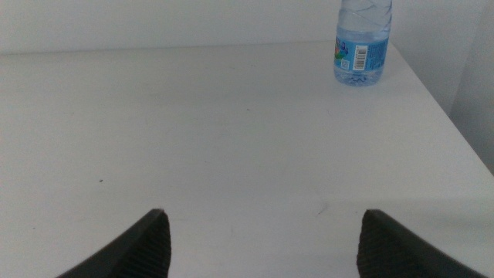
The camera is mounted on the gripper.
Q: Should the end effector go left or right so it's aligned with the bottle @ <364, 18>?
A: Pretty sure it's right.
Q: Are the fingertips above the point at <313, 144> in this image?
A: No.
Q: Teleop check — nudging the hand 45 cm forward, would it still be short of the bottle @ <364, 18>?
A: No
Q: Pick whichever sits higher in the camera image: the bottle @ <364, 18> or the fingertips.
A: In the camera image, the bottle @ <364, 18> appears higher than the fingertips.
